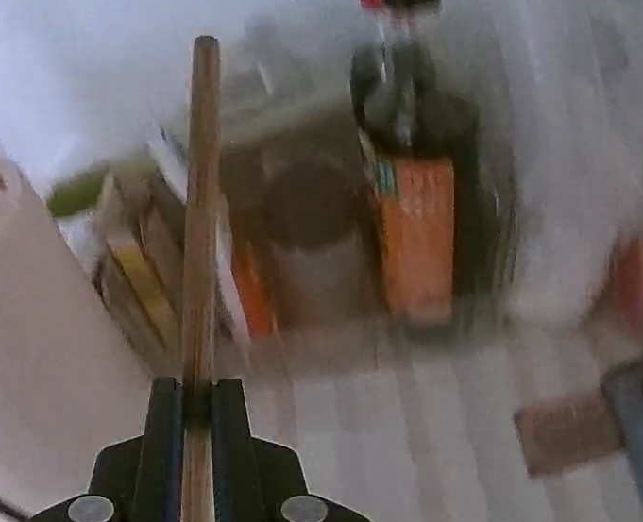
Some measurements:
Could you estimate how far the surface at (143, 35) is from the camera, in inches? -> 14.3 inches
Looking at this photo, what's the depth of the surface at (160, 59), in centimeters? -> 38.0 centimeters
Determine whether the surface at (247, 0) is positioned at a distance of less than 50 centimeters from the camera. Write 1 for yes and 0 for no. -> 1
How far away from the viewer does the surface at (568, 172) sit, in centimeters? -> 31.7 centimeters
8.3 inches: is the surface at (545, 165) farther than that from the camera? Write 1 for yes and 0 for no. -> 1
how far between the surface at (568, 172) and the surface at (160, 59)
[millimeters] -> 282 millimeters
